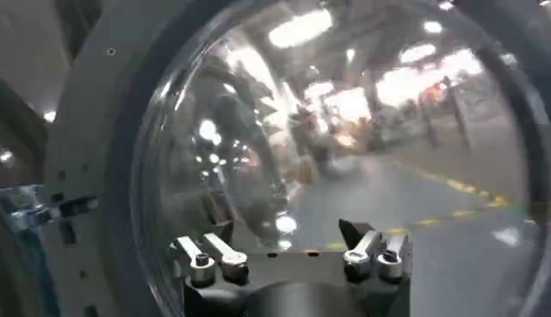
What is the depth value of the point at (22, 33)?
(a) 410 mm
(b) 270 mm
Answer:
b
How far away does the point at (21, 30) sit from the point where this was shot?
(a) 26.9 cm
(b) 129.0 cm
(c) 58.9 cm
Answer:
a
